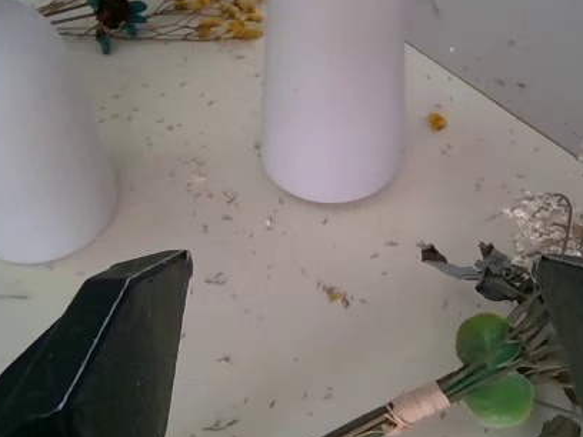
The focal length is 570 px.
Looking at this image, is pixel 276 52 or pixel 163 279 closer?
pixel 163 279

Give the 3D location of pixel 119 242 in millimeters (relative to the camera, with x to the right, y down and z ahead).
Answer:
(-91, 12, 305)

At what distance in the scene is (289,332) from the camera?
272mm

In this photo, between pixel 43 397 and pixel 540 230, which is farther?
pixel 540 230

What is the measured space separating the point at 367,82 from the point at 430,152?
101 mm

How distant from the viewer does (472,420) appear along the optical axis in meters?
0.24

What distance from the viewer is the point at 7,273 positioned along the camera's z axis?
0.29 m

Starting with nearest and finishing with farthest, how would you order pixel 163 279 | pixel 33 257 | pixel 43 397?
pixel 43 397 < pixel 163 279 < pixel 33 257

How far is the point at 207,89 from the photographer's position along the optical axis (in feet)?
1.27

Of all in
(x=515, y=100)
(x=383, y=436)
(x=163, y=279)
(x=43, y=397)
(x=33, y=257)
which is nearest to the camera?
(x=43, y=397)

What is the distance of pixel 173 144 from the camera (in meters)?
0.35

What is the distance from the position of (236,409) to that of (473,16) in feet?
1.16

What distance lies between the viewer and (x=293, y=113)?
0.28 meters

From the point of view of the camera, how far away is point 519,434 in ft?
0.78

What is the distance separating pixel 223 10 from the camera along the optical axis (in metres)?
0.44

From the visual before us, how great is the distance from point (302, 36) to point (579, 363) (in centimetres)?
19.4

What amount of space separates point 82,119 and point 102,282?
210mm

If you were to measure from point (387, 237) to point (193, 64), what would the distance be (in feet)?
0.65

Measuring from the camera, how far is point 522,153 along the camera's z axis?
346mm

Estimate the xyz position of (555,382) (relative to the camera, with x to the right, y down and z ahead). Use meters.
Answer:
(0.116, 0.072, 0.242)

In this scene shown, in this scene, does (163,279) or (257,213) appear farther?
(257,213)

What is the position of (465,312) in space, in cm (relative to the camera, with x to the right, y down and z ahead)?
(8.6, 4.6, 27.7)

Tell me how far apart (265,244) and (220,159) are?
7.0cm
